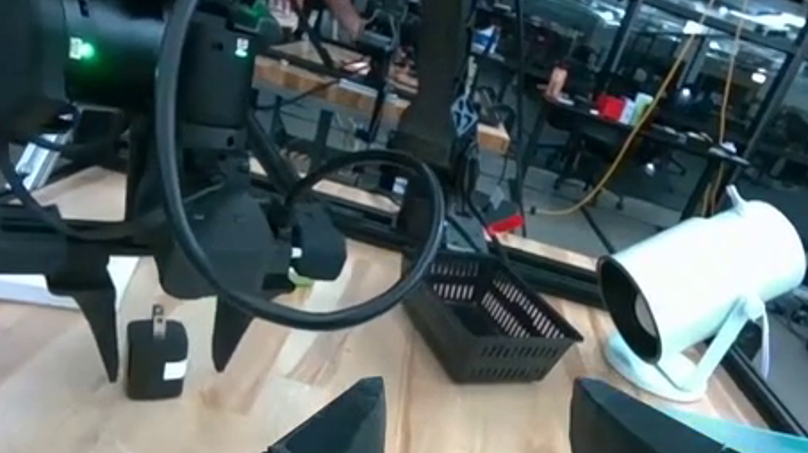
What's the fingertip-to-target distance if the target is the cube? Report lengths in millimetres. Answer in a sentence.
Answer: Measured from the fingertips, the cube is 283 millimetres away.
